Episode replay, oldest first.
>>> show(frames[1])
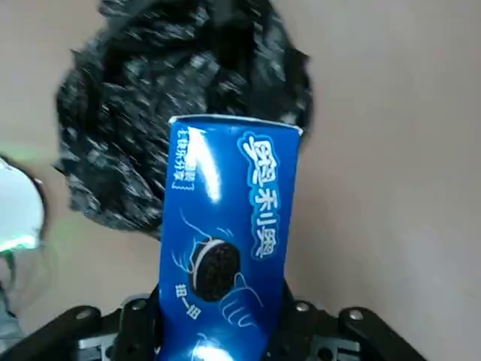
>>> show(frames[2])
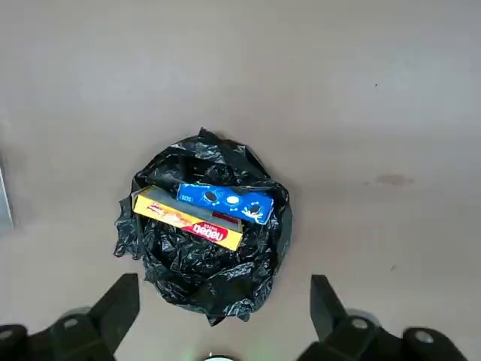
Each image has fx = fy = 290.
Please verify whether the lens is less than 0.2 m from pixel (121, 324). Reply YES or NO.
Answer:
YES
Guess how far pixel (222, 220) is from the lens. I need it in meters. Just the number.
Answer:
0.549
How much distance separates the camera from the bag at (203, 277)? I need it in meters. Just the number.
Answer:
0.640
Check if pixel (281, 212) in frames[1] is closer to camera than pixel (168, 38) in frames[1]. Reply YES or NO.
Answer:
YES
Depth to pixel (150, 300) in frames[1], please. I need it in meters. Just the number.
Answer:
0.112
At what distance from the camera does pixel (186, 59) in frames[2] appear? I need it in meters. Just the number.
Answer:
0.537
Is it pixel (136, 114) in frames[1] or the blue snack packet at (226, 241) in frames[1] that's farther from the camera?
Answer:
pixel (136, 114) in frames[1]
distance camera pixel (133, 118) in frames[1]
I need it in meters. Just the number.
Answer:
0.439
